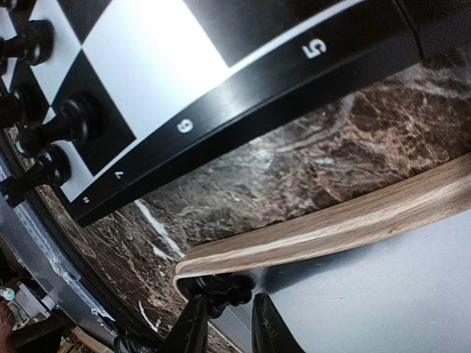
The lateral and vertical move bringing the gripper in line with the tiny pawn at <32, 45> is six centimetres left and ten centimetres up.
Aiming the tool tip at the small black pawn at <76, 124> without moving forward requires four centimetres left and seven centimetres up.
